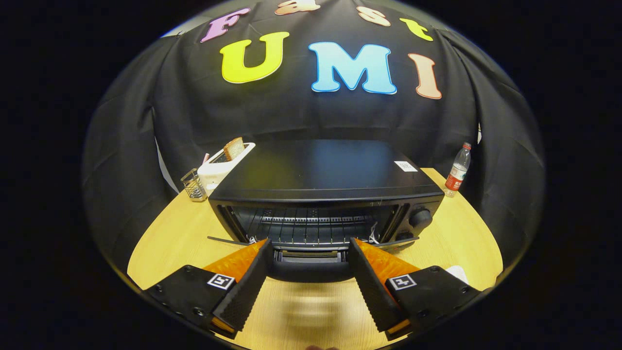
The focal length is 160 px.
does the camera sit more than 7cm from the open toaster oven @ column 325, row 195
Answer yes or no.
Yes.
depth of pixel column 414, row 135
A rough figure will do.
Roughly 60cm.
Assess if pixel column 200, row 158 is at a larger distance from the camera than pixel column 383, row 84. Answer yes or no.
Yes.
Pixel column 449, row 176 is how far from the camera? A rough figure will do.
Roughly 41cm.
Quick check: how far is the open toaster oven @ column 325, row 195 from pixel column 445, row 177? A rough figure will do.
Roughly 97cm.
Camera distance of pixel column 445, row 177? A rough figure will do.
Roughly 72cm.
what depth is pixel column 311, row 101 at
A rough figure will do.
Roughly 53cm.
